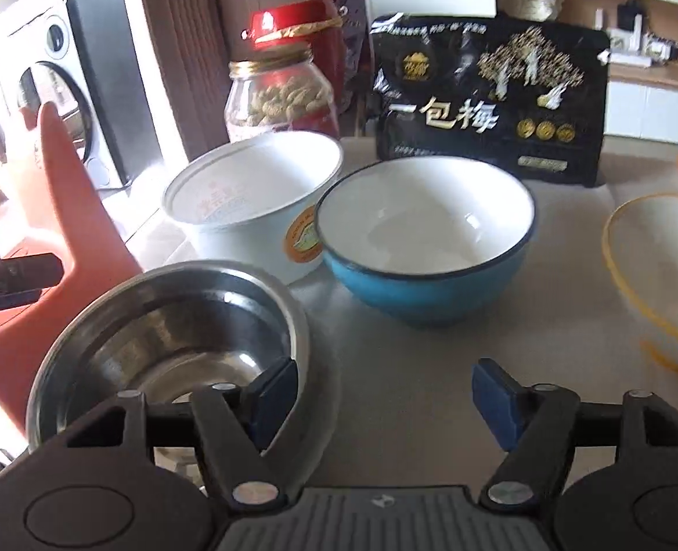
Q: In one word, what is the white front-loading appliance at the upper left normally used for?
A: Laundry
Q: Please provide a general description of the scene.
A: Several bowls and containers stand on a grey table, together with a black printed pouch and a glass jar. An orange chair and a white front-loading appliance are visible to the left, while a counter appears in the background. The two jaws of a dark gripper extend into the lower part of the view.
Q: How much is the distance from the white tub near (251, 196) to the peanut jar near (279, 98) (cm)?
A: 10.8 cm.
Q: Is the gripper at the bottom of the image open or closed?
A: It is open.
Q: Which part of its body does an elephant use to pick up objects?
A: An elephant uses its trunk to pick up objects.
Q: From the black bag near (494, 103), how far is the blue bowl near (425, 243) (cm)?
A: 17.6 cm.
